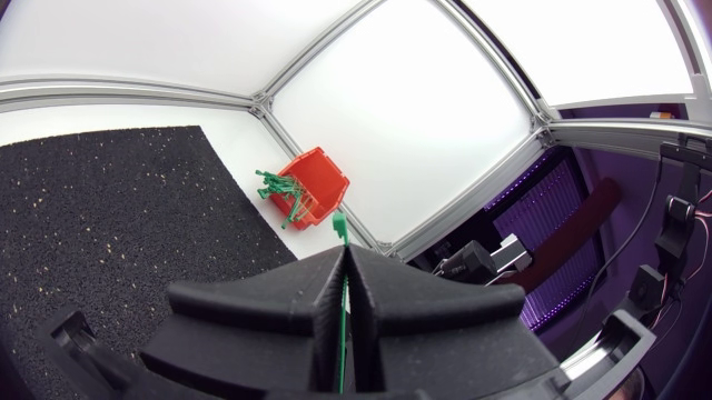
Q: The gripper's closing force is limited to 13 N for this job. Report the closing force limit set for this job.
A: The closing force limit is 13 N.
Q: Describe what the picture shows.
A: A black gripper holds a thin green item near a red bin containing more green items, beside a black speckled mat inside a white-walled enclosure with a metal frame.
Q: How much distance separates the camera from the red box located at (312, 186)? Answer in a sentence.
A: The z-distance from the camera to the red box located at (312, 186) is 743 mm.
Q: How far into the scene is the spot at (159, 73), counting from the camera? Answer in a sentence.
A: The depth of the spot at (159, 73) is 406 mm.
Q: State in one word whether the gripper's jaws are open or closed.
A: Closed
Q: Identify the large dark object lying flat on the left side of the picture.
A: It is a black speckled mat.
